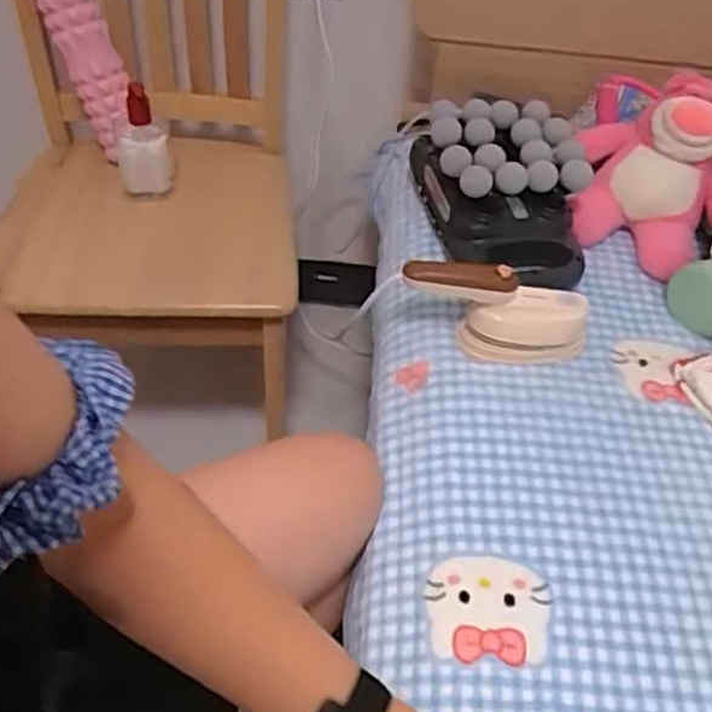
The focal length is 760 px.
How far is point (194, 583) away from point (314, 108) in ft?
3.009

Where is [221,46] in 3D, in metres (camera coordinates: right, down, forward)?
(-0.191, -0.440, 1.089)

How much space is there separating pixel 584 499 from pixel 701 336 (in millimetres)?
277

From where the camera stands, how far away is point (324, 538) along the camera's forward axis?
70.0 centimetres

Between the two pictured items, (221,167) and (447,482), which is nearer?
(447,482)

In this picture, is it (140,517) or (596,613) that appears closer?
(140,517)

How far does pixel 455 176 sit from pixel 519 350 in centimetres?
20.6

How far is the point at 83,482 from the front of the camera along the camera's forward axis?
0.352 metres

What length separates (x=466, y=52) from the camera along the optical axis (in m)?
1.017

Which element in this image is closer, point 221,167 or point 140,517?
point 140,517

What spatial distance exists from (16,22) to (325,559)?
2.724 ft

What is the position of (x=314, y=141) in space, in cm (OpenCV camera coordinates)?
(-6.5, -33.8, 120.7)

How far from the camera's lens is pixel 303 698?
40.0 cm

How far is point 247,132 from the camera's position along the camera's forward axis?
1.187m

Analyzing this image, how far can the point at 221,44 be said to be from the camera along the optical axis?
3.568 feet

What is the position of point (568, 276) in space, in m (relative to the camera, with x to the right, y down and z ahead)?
(0.240, -0.089, 0.856)

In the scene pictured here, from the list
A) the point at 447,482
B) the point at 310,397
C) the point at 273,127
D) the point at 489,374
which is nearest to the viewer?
the point at 447,482

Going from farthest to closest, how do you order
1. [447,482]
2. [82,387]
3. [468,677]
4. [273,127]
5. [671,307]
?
[273,127] > [671,307] > [447,482] > [468,677] > [82,387]

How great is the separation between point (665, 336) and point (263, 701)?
2.054 ft

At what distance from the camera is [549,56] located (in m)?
0.995

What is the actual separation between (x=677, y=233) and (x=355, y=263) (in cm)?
65.1

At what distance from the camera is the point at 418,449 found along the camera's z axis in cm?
73.4

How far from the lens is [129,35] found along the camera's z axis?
1.083m
